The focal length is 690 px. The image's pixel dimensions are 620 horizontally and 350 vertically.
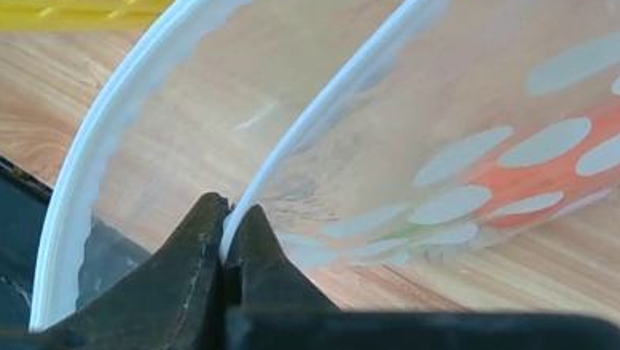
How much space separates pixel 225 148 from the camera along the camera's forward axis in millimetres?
404

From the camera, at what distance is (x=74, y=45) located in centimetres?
44.5

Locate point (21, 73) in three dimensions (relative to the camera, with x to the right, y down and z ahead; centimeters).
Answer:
(-20.4, -7.1, 46.5)

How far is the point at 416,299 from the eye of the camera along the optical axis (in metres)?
0.374

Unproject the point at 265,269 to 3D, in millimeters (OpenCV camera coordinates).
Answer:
(-7, 14, 101)

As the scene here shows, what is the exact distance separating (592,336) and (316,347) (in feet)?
0.047

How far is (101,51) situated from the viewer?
0.437 m

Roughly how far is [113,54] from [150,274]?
0.362 metres

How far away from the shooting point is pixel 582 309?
13.56 inches

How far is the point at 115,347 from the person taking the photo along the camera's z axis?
0.072 m

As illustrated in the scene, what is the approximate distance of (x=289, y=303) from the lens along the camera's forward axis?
0.088m

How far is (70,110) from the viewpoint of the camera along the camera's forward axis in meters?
0.449

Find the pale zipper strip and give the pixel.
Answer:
[117, 116]
